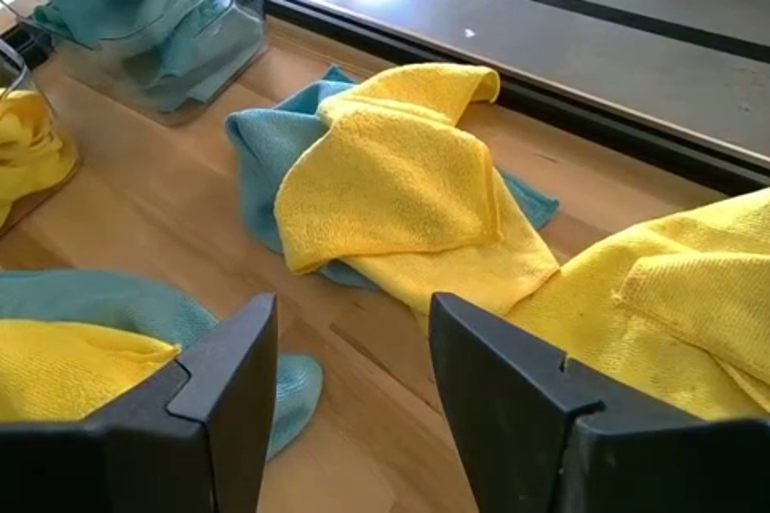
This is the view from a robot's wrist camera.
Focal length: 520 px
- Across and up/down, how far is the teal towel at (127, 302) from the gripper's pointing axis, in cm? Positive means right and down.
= (-13.7, 11.7)
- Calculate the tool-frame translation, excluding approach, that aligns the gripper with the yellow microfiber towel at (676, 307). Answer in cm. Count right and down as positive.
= (18.7, 8.5)
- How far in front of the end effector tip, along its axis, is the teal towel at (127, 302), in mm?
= 214
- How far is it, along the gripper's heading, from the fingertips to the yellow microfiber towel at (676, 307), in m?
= 0.151
